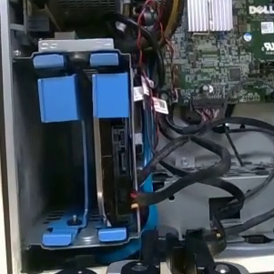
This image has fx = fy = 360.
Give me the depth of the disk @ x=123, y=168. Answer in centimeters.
21.9cm

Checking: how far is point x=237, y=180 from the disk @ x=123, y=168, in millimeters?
105mm

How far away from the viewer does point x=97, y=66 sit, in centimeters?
21.3cm

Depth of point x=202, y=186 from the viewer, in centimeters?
27.4cm

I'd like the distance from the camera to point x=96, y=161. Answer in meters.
0.223m

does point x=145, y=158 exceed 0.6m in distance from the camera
nope

